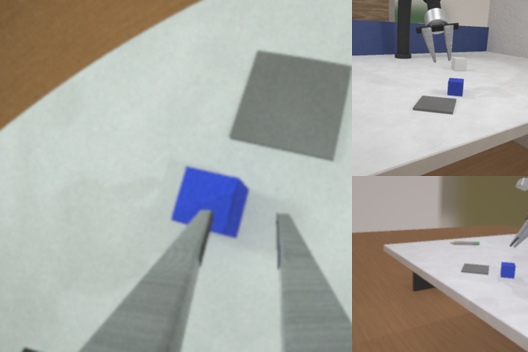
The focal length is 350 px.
**How far away from the viewer does the tile at pixel (293, 104) sit? Answer in inches.**
Estimated at 10.4 inches.

**How far off is the block at pixel (212, 197) from the tile at pixel (293, 104)? Answer in inches.**
4.1 inches

**How far does the block at pixel (212, 197) lie from the point of view of this shot? Answer in inches.**
Roughly 9.3 inches.

**Please tell me the depth of the point at (329, 89) as seen from the camera. Answer in inches.**
The depth is 10.0 inches.

**Is the point at (226, 293) nearer to the point the photo was taken from than the point at (63, 307)? Reply YES or NO.**
YES

**How far off is the point at (186, 34) from whoever took this picture? Answer in inches.**
I'd say 13.0 inches.

**Please tell me the depth of the point at (316, 223) as seen from the camera. Answer in inches.**
Depth: 9.5 inches.

